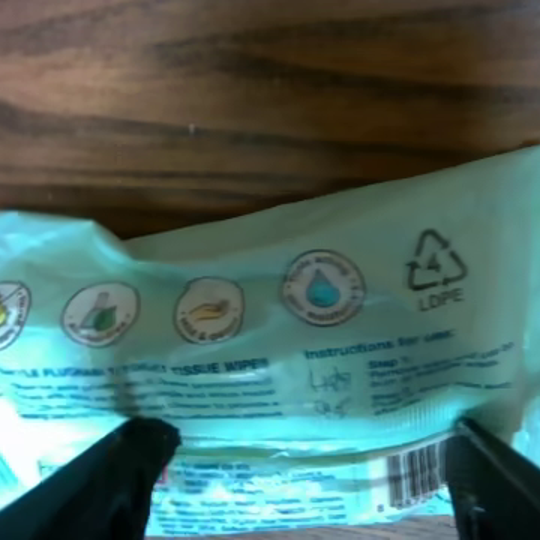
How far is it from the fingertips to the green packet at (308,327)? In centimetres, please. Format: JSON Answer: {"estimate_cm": 2.7}
